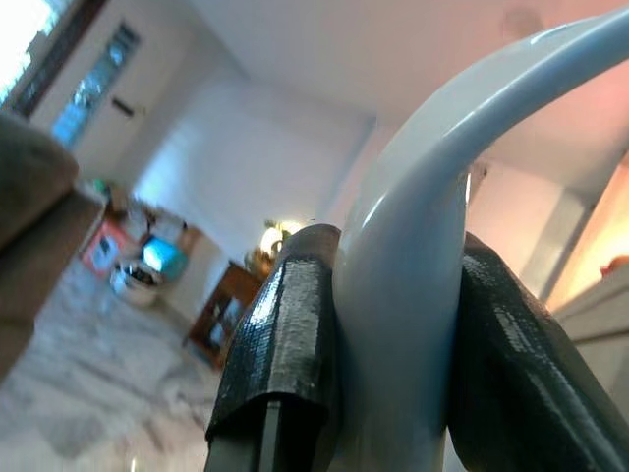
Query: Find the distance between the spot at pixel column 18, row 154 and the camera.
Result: Estimated at 82.1 cm.
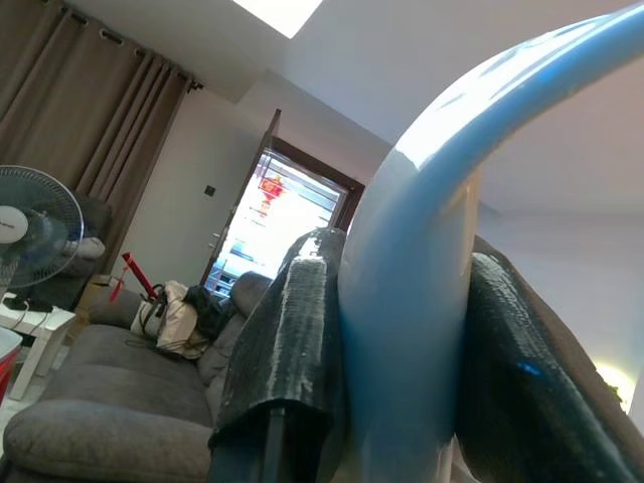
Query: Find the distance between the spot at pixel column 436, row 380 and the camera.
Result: Estimated at 6.4 cm.
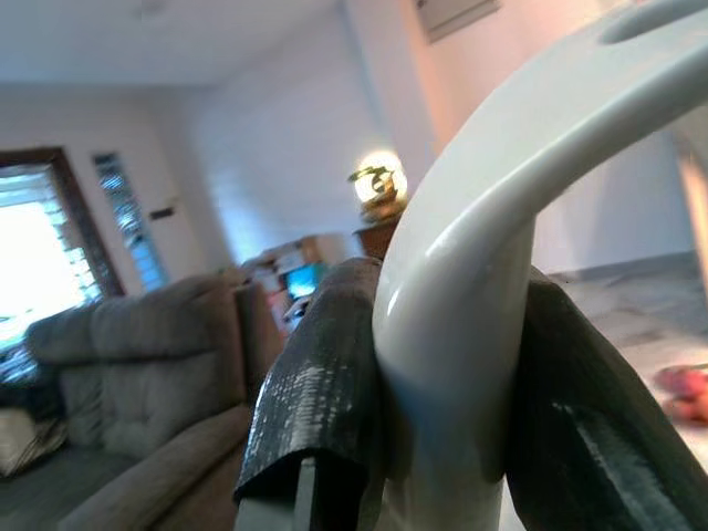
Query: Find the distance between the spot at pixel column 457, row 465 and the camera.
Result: Estimated at 6.6 cm.
